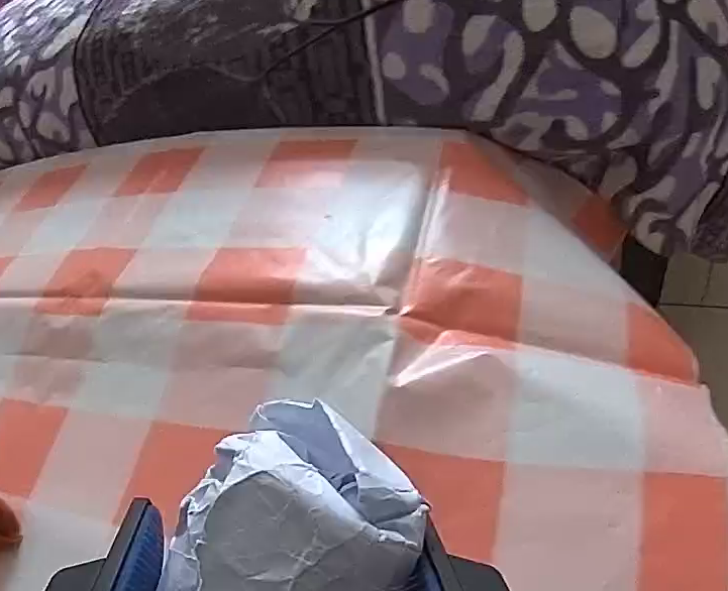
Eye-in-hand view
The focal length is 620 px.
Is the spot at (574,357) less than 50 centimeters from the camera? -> Yes.
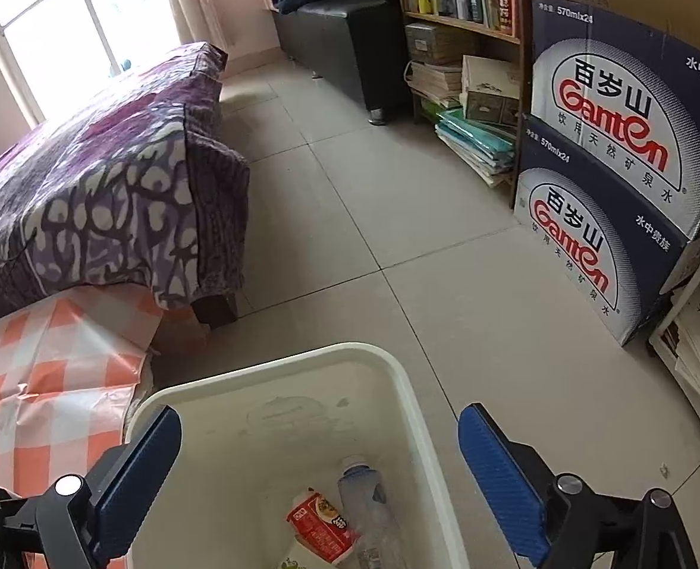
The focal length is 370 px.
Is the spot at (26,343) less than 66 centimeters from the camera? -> Yes.
